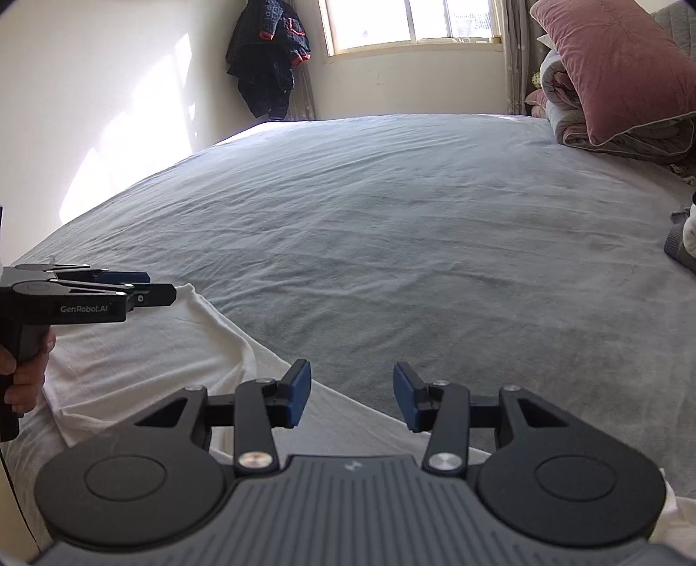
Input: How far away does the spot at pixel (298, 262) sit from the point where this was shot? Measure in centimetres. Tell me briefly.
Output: The depth of the spot at pixel (298, 262) is 33.1 cm.
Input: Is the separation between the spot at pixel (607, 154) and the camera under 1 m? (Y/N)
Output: Y
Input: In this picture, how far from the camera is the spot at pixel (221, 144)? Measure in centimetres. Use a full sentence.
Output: Relative to the camera, the spot at pixel (221, 144) sits at a depth of 137.9 cm.
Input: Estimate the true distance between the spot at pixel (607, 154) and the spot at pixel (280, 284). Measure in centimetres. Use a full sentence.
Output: A string stretched from the spot at pixel (607, 154) to the spot at pixel (280, 284) would measure 86.4 cm.
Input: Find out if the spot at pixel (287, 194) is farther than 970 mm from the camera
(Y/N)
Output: N
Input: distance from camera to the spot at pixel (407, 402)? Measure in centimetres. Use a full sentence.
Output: The camera sees the spot at pixel (407, 402) at a depth of 10.1 cm.
